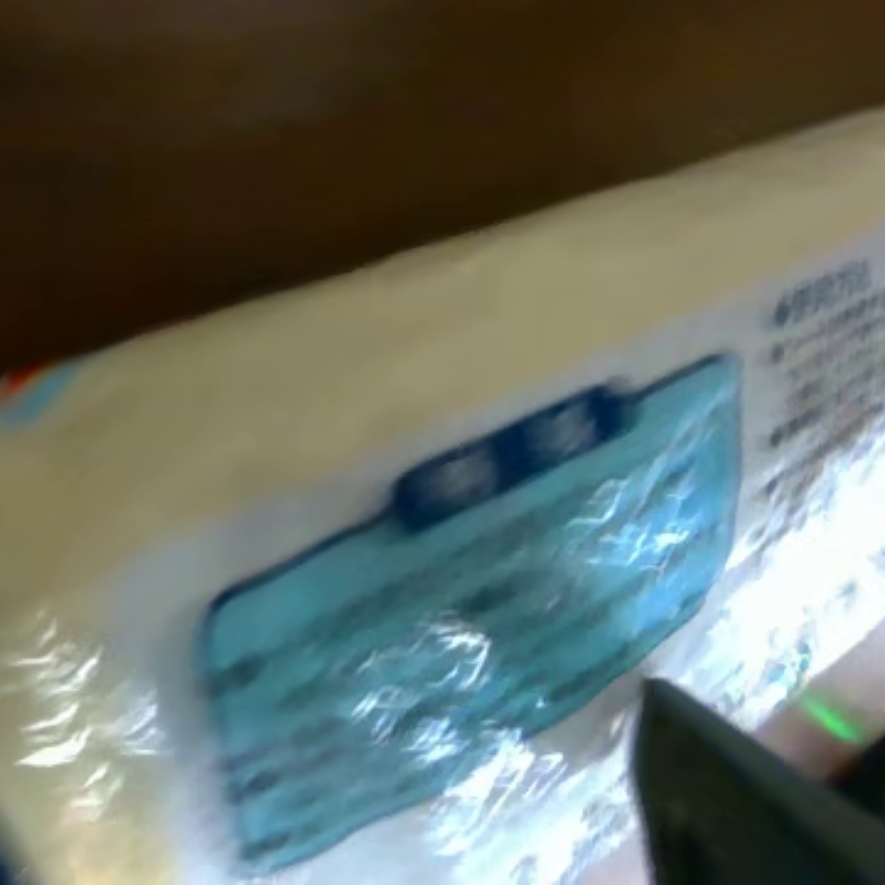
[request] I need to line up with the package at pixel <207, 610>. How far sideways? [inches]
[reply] 0.4 in to the left
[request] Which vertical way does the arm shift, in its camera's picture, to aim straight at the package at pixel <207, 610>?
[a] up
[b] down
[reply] [a] up
